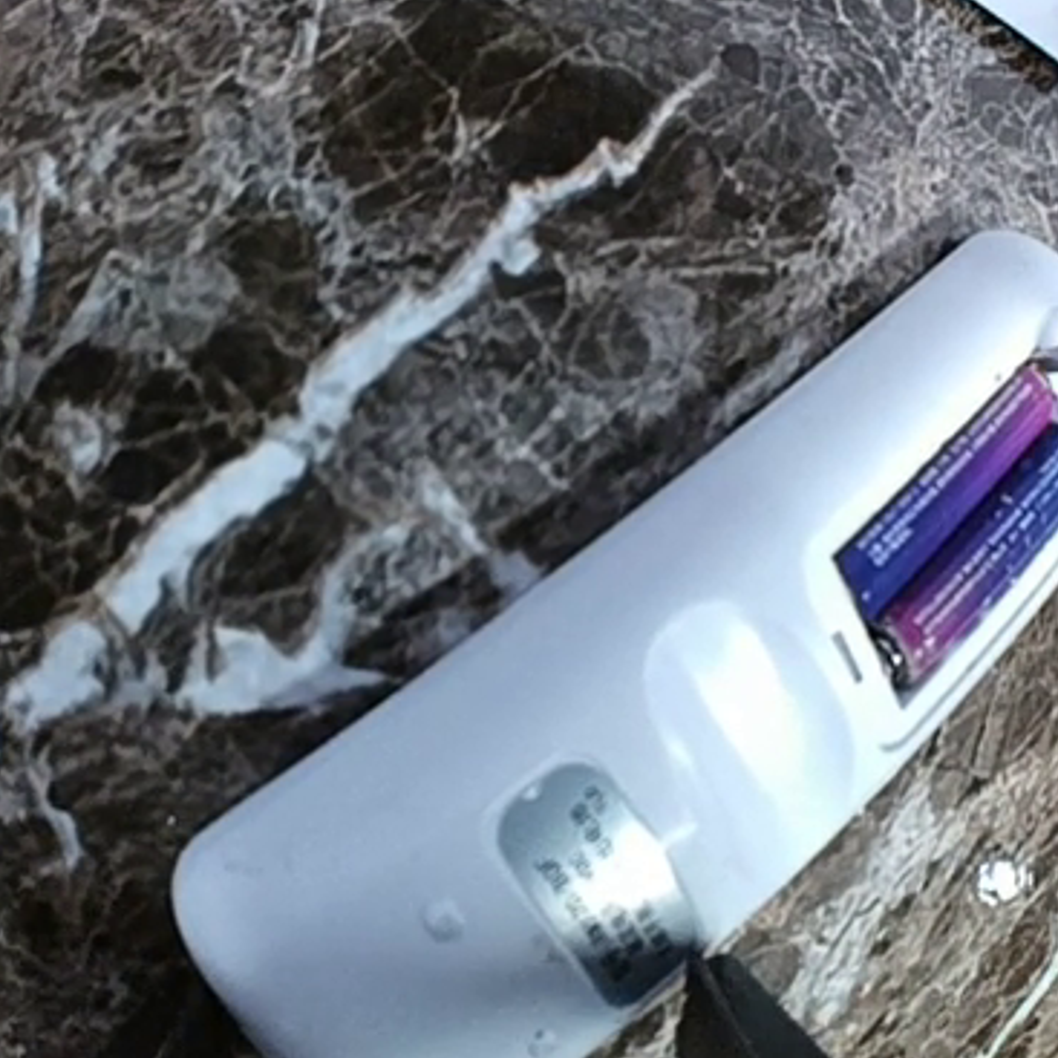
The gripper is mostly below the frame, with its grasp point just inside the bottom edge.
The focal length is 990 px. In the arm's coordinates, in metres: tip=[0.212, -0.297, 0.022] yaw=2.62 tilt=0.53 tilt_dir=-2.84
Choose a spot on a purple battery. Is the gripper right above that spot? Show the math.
Purple battery: pixel (915, 523)
Spot straight below the gripper: (457, 1010)
Error right in the picture ≈ 0.051 m
Error up in the picture ≈ 0.049 m
Picture right, in the arm's axes = (cos(yaw), sin(yaw)) = (cos(2.62), sin(2.62)) = (-0.867, 0.498)
Picture up, in the arm's axes = (-sin(yaw), cos(yaw)) = (-0.498, -0.867)
Move = error right × picture right + error up × picture up = 0.051 × (-0.867, 0.498) + 0.049 × (-0.498, -0.867) = (-0.069, -0.017) m
Goal = tip + move = (0.212, -0.297) + (-0.069, -0.017) = (0.143, -0.314) m
Length of the move = √((-0.069)² + (-0.017)²) = 0.071 m
Lined up (within 0.02 m)? 0.071 ≥ 0.02, so no
